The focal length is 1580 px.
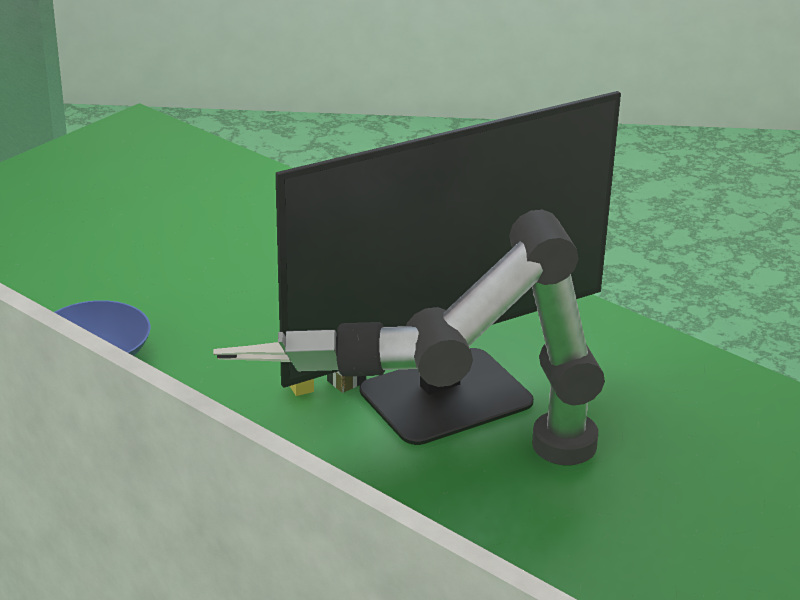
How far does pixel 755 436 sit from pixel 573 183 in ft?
1.469

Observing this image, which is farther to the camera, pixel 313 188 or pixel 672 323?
pixel 672 323

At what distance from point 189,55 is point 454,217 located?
8.986 feet

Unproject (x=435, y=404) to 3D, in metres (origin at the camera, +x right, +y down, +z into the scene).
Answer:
(0.052, 0.152, 2.307)

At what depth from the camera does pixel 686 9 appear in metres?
4.597

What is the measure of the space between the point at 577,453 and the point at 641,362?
0.288 m

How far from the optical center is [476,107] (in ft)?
15.726

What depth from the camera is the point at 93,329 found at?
2454mm

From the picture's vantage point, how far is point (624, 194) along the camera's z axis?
14.494 ft

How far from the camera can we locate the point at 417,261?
7.144 ft

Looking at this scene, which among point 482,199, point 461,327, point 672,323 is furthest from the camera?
point 672,323

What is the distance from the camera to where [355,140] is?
183.92 inches

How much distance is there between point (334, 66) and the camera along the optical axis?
474.3 cm

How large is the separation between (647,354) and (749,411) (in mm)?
195

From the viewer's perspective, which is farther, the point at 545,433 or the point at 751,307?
the point at 751,307

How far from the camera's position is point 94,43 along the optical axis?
15.548 feet

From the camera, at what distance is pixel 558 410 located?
218.3cm

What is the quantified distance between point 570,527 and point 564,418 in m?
0.164

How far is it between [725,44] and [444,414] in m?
2.685

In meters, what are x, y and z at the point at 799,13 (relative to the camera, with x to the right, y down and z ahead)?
(1.157, -0.830, 4.587)

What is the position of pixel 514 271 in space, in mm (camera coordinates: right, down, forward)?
(145, -36, 2006)

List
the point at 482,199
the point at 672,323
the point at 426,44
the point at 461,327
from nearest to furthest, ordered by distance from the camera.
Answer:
the point at 461,327 < the point at 482,199 < the point at 672,323 < the point at 426,44
